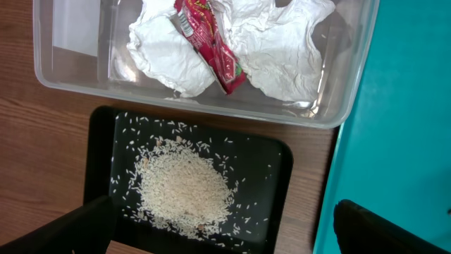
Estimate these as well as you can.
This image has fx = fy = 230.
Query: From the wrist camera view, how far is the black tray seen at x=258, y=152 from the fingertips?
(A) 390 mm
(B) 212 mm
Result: B
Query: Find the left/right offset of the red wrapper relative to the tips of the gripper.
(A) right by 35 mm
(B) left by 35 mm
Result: B
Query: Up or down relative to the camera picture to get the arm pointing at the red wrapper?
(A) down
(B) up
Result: B
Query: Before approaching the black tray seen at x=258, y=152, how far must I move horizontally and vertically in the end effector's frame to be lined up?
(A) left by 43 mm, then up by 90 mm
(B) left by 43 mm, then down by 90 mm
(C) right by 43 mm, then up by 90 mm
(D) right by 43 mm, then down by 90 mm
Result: D
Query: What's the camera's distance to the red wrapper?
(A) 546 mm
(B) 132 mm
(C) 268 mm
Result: C
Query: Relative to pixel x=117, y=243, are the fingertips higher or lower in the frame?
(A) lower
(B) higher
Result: B
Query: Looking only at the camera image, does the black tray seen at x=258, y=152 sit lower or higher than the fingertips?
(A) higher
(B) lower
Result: A
